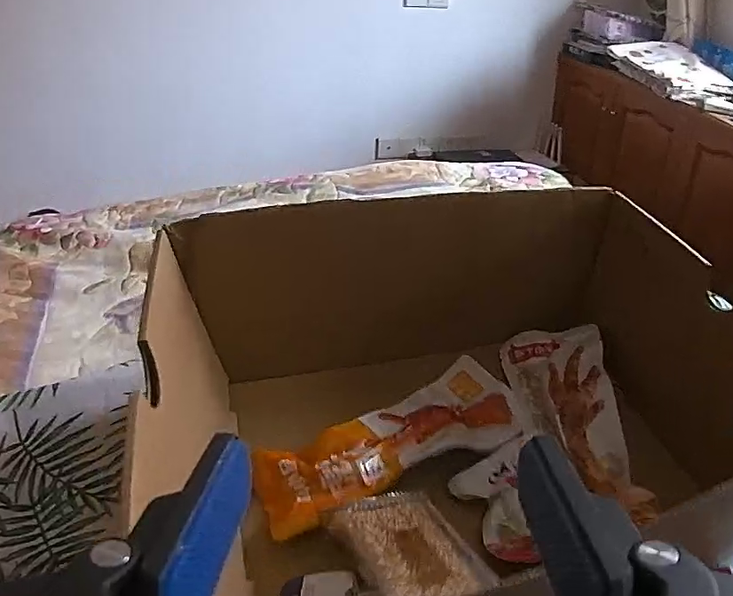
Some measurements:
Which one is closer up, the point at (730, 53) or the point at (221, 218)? point at (221, 218)
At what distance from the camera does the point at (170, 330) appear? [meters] 0.254
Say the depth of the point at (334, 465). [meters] 0.288
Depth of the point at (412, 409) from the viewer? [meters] 0.326
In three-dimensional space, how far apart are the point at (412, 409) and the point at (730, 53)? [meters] 1.863
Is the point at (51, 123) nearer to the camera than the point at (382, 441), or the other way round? point at (382, 441)
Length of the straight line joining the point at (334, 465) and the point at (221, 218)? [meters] 0.152
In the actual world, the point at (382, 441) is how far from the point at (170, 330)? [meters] 0.134
